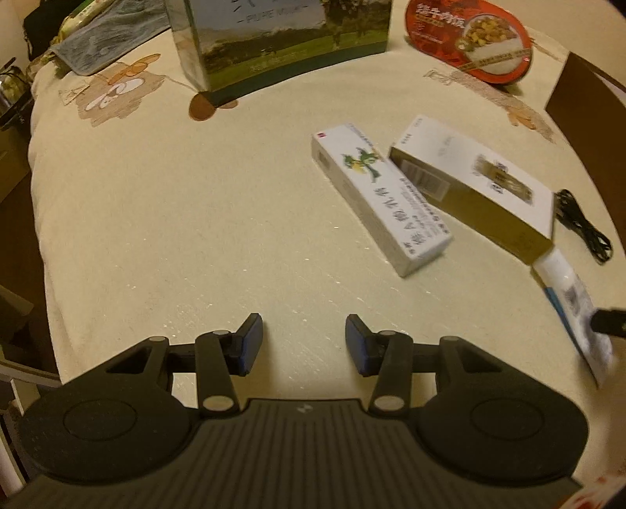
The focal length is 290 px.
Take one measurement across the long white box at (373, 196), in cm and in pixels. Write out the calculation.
Real size ≈ 4.6 cm
Edges: (353, 212), (404, 174)
Size in pixels = sqrt((404 - 353)^2 + (212 - 174)^2) = 64 px
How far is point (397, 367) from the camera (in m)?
0.078
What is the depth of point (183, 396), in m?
0.149
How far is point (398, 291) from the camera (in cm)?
18.4
